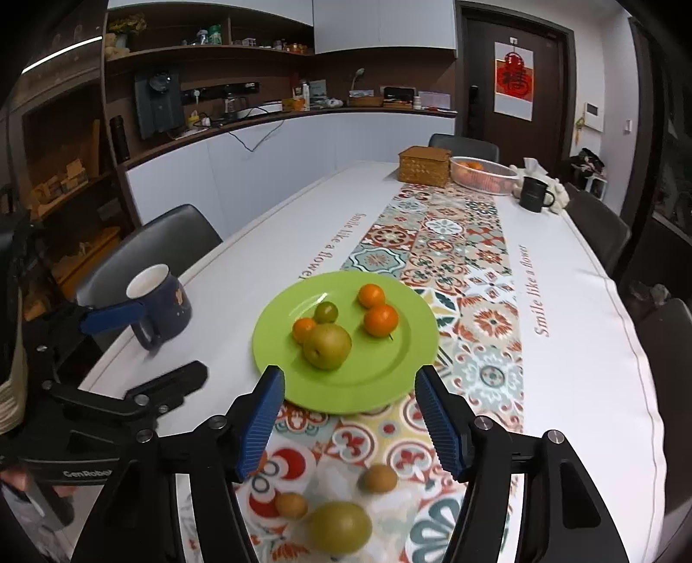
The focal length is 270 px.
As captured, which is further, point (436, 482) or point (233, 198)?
point (233, 198)

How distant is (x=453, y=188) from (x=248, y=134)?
3.155ft

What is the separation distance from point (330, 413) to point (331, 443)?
0.03m

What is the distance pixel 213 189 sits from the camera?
97.2 centimetres

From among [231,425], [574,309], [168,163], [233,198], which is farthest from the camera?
[233,198]

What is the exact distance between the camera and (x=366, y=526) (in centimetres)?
13.6

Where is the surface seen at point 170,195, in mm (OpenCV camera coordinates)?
(-678, -391, 790)

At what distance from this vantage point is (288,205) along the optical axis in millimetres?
679

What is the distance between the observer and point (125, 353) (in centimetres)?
30.5

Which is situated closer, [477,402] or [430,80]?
[477,402]

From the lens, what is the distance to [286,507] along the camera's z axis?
0.524ft

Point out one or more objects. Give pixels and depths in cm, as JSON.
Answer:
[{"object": "patterned tile-print runner", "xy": [437, 243], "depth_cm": 49.4}, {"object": "yellow-green round fruit", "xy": [340, 527], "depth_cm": 13.6}]

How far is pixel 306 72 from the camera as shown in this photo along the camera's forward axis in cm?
166.6

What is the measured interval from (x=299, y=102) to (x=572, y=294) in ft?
5.89

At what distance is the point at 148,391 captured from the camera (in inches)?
3.81

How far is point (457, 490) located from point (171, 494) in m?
0.23

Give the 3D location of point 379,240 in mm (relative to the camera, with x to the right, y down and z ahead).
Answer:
(57, -113, 508)

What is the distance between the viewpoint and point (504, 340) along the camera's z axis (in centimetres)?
30.6
